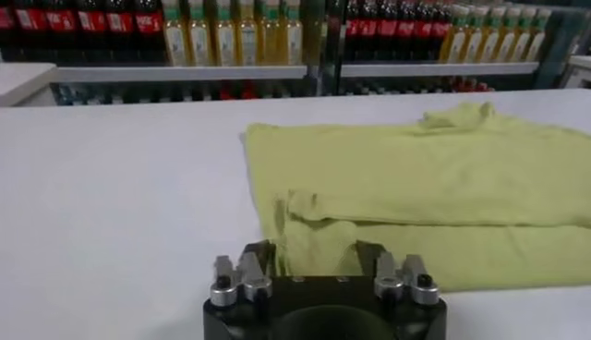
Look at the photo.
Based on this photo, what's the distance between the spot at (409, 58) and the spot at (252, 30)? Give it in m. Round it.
0.57 metres.
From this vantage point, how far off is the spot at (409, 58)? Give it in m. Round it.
1.10 metres.
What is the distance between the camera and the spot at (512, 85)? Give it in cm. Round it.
137 centimetres.
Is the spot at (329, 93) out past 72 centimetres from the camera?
Yes.
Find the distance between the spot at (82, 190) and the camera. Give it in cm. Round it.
29 centimetres.
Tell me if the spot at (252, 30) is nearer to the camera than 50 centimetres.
No.
